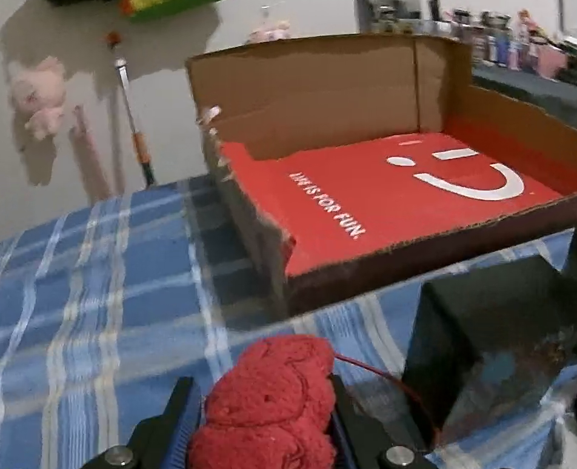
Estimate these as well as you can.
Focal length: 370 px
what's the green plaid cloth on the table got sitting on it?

the cloth is blue, with an open cardboard box on it

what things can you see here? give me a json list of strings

["open cardboard box", "red yarn item", "black box-shaped object", "plaid cloth", "pink plush", "gripper"]

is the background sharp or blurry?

rather blurry

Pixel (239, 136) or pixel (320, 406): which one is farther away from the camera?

Pixel (239, 136)

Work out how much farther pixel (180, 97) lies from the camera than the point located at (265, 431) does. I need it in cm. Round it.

About 106 centimeters

